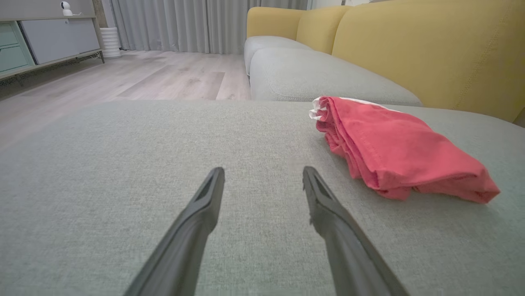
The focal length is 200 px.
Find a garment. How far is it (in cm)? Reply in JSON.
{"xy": [393, 148], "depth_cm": 18.8}
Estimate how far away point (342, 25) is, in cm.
135.9
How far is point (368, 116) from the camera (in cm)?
23.4
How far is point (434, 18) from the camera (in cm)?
68.0
